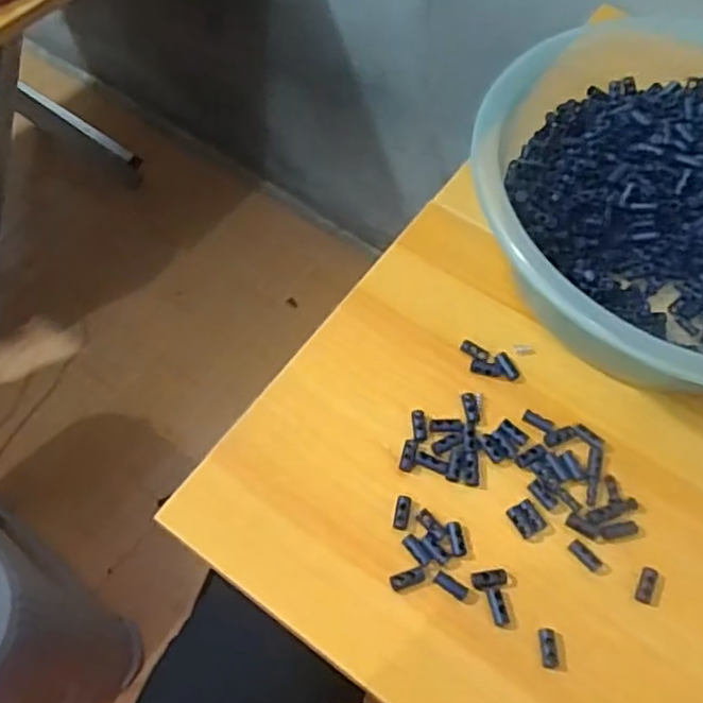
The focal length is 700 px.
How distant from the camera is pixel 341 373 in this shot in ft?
1.41

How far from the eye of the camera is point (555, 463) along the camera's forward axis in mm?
410

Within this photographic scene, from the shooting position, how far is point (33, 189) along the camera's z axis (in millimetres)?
1083

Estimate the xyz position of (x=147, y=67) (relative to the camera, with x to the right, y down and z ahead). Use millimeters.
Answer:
(-325, -450, 1094)

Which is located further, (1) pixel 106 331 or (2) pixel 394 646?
(1) pixel 106 331

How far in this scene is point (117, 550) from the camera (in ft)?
2.91

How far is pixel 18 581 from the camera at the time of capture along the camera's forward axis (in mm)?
554

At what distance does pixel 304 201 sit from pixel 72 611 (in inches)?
27.44

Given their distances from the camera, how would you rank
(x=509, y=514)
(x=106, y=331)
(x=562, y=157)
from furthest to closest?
(x=106, y=331) → (x=562, y=157) → (x=509, y=514)

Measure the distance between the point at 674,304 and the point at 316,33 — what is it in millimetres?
563

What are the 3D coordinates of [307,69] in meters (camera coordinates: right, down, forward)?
(-0.057, -0.356, 0.887)

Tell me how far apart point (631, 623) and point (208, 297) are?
75.8cm

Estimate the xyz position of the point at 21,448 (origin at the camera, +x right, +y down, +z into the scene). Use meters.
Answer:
(-0.433, 0.127, 0.892)

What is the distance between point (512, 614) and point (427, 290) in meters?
0.20

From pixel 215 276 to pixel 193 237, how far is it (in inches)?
6.20

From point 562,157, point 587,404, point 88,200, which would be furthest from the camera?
point 88,200

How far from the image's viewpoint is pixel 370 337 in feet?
1.46

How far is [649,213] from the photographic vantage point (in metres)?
0.48

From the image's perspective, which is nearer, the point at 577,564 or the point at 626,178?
the point at 577,564

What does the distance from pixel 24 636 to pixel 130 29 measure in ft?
2.94

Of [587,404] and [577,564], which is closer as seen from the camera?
[577,564]

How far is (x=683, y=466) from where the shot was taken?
16.38 inches

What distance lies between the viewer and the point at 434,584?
1.223 feet
